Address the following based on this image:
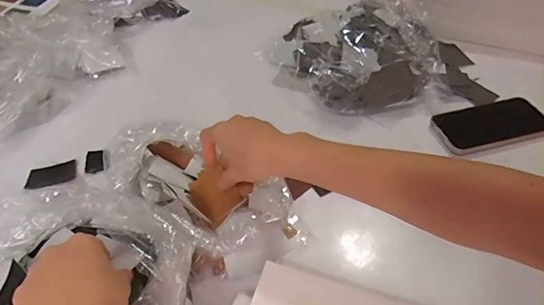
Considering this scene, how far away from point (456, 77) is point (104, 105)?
56.9 cm

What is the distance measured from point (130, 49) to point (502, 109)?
0.64 meters

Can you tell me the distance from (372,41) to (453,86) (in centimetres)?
14.5

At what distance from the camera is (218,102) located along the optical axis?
66.9 cm

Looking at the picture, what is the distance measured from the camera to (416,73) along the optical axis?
1.992 ft

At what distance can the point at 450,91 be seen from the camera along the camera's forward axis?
625mm

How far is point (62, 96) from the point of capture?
0.65m

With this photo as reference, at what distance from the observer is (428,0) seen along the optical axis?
2.372 ft

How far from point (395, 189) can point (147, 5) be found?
2.160ft

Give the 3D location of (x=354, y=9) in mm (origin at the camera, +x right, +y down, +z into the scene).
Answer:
(154, -265, 752)

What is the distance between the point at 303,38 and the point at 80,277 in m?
0.54

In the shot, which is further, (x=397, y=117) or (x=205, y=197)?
(x=397, y=117)

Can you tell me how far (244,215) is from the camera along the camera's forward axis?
44.6 centimetres

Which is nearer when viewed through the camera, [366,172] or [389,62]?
[366,172]

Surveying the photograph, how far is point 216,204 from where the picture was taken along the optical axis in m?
0.47

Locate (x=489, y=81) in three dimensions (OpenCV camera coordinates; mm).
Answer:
(349, -114, 651)

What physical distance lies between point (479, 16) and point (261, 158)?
1.780 ft

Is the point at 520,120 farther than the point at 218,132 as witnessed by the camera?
Yes

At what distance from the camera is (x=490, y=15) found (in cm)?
69.2

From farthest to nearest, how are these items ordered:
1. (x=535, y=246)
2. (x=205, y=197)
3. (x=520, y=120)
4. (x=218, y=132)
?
1. (x=520, y=120)
2. (x=205, y=197)
3. (x=218, y=132)
4. (x=535, y=246)

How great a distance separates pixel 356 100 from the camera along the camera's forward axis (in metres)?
0.62

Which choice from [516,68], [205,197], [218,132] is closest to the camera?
[218,132]

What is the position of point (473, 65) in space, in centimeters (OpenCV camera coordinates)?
(34.0, -14.7, 68.5)
